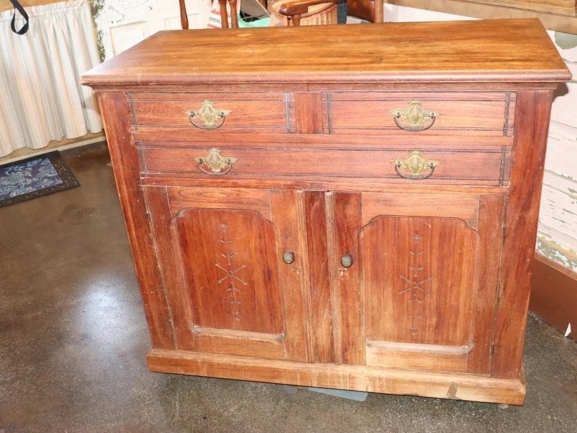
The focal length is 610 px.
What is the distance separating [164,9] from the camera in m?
3.55

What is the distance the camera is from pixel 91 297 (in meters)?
2.45

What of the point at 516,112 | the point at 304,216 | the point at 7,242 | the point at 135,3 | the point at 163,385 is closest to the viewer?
the point at 516,112

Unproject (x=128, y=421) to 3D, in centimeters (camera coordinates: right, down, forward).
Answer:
(-48, 62, 183)

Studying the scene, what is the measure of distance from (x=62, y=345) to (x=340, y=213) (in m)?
1.23

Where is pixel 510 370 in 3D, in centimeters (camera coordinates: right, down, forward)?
(61, 42, 167)

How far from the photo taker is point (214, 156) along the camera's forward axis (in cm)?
154

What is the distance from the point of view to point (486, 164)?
1.40m

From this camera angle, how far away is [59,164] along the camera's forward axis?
143 inches

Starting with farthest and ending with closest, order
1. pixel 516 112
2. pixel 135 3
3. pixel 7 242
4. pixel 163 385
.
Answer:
1. pixel 135 3
2. pixel 7 242
3. pixel 163 385
4. pixel 516 112

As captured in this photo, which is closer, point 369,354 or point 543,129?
point 543,129

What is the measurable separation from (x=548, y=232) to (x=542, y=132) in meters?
0.80

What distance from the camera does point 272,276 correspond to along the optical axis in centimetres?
169

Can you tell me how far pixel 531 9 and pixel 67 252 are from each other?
2.12m

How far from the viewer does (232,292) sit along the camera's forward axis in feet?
5.72

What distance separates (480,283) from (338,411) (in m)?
0.59

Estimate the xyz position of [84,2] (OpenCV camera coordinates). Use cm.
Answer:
(-114, -119, 339)

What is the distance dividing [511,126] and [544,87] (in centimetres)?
11

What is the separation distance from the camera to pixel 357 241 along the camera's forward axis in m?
1.58

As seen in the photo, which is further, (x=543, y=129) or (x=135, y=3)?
(x=135, y=3)

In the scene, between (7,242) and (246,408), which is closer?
(246,408)

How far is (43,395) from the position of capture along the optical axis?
1952mm

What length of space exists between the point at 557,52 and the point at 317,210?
67 centimetres
